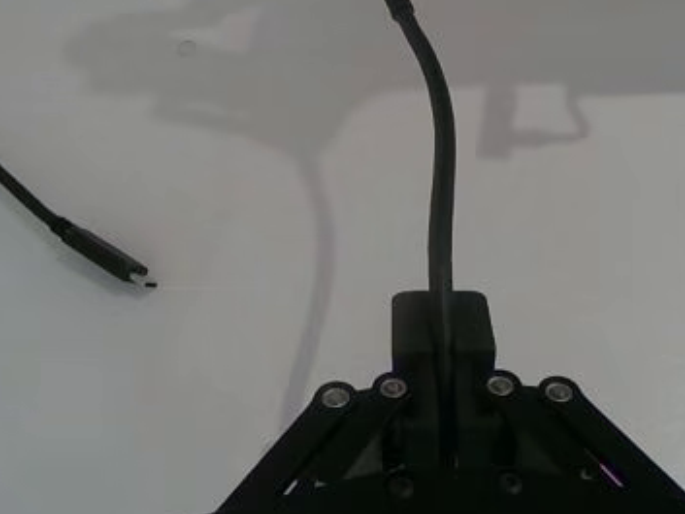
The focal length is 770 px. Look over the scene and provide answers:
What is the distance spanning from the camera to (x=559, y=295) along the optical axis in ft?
0.799

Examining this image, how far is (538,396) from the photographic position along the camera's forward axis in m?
0.146

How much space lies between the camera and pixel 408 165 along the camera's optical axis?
28.9 centimetres

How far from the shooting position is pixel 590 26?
0.306 meters

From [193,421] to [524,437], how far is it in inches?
5.06

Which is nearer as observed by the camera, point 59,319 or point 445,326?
point 445,326

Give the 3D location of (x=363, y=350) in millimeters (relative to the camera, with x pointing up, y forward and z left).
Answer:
(-30, 250, -7)

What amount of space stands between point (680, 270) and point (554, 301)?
0.044m

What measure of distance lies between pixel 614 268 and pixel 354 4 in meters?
0.170

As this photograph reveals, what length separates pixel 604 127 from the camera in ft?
0.910

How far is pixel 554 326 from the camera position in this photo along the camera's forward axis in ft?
0.779

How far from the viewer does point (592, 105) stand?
28.4 centimetres

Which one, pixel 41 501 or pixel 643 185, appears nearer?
pixel 41 501

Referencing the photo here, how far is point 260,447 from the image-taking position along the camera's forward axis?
23.4 cm

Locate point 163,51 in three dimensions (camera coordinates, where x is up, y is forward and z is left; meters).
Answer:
(0.086, 0.323, 0.074)

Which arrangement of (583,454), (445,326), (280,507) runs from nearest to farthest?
(280,507) < (583,454) < (445,326)

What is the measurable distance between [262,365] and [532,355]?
0.280 feet

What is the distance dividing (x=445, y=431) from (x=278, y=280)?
128 millimetres

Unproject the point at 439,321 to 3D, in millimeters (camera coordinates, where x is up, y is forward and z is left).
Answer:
(-13, 159, -21)

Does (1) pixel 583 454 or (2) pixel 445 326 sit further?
(2) pixel 445 326

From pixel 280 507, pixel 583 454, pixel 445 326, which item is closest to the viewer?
pixel 280 507

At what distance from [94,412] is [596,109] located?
20.5cm

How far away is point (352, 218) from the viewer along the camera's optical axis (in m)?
0.277
